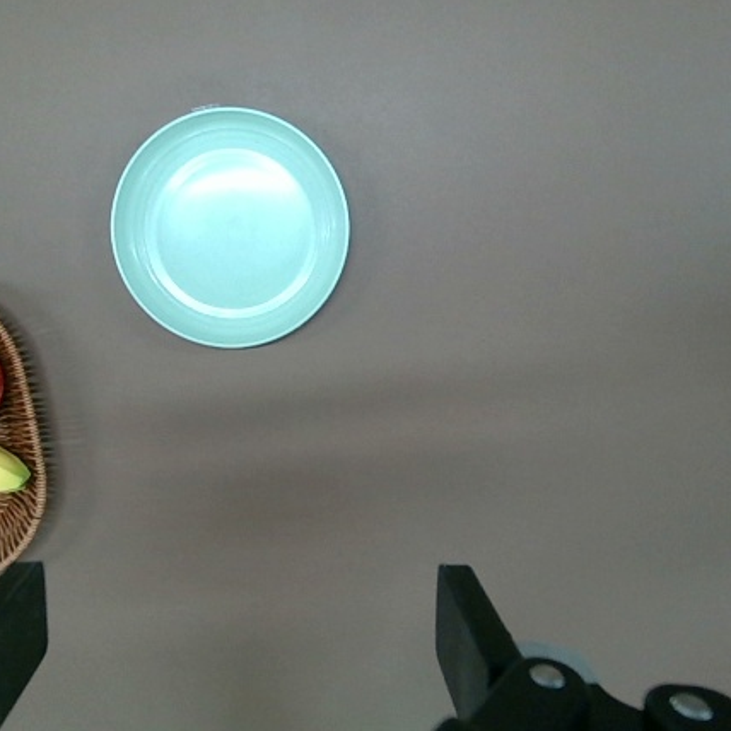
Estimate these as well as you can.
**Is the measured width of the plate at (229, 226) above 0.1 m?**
yes

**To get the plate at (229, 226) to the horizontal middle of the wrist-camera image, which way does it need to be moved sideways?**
right

